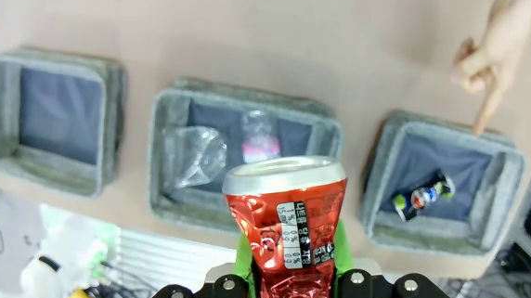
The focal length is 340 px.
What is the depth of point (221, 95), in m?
0.475
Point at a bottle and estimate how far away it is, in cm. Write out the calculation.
Pixel: (260, 124)
Endpoints: (243, 137), (276, 133)
Size in the image = √((276 - 243)² + (137 - 133)²) = 33 px
Actual size ≈ 5.2 cm
Distance = focal length × actual size / size in the image = 340 × 5.2 / 33 = 53.6 cm
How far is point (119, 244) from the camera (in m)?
0.797
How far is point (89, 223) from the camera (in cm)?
76.6
